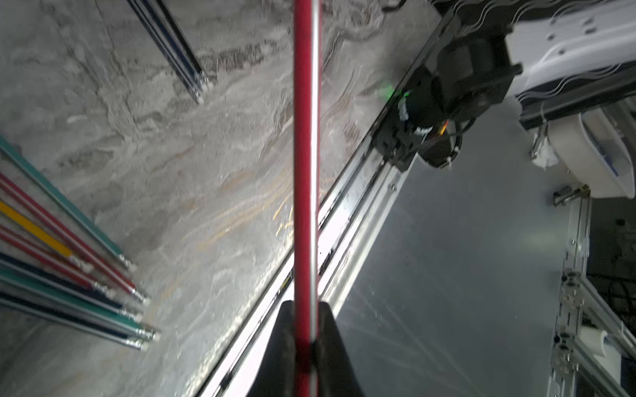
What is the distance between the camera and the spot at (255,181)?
288 mm

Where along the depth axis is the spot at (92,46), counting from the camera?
230 mm

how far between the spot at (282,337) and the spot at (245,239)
210 mm

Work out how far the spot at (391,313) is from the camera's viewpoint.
345 mm

